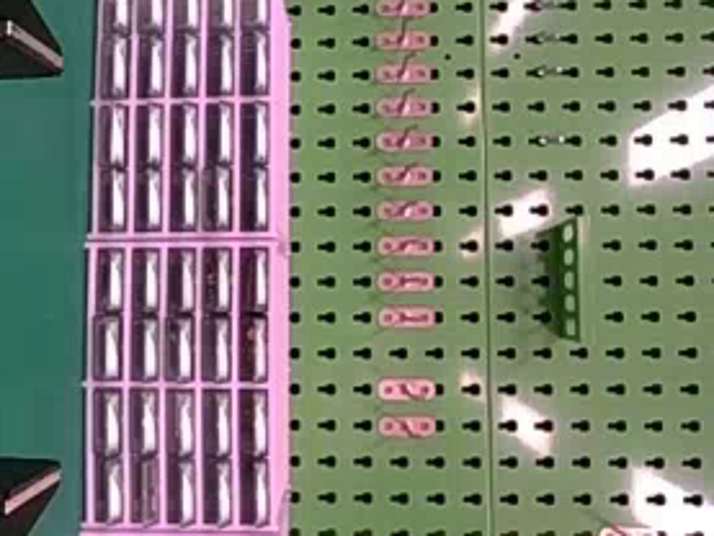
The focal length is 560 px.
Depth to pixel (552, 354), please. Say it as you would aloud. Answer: seventy-eight centimetres
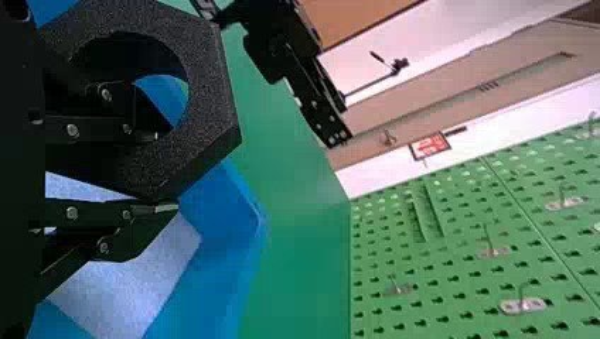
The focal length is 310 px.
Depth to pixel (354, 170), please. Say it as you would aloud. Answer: one hundred sixty-three centimetres
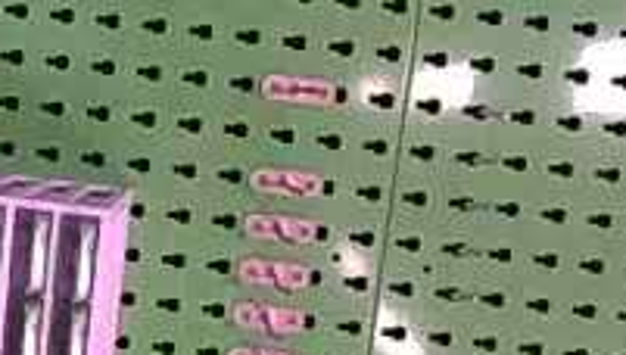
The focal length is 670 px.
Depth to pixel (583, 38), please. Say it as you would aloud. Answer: seventy-six centimetres
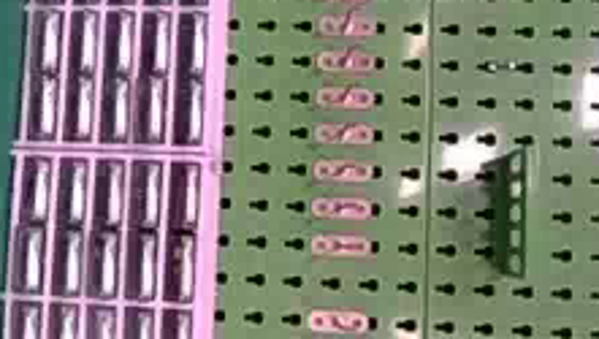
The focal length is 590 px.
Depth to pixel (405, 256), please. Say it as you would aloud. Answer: seventy-eight centimetres
